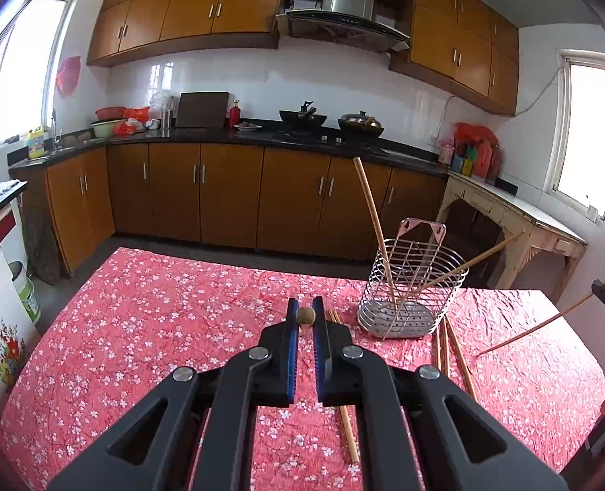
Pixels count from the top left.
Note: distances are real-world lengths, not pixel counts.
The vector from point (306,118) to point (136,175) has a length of 1.16 m.
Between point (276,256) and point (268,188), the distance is 0.48 m.
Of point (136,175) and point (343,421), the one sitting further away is point (136,175).
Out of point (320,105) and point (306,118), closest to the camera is point (306,118).
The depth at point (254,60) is 1.45 m.
